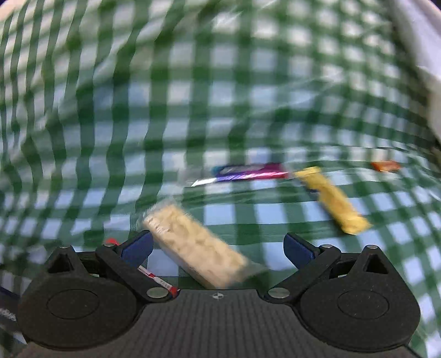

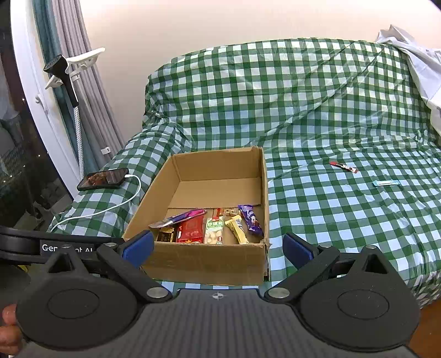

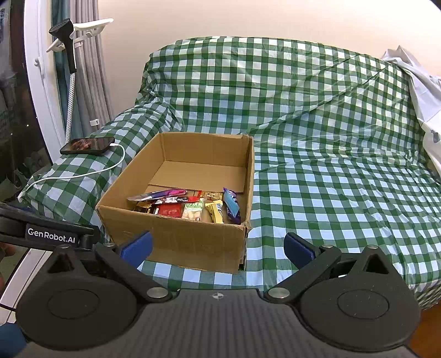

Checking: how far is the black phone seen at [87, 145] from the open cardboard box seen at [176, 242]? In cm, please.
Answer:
Around 35.1 cm.
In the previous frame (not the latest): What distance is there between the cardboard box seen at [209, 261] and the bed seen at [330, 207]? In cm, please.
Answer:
Around 35.3 cm.
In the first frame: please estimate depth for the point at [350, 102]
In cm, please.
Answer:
Around 27.6 cm.
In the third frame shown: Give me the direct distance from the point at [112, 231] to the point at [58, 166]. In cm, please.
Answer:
Around 22.1 cm.
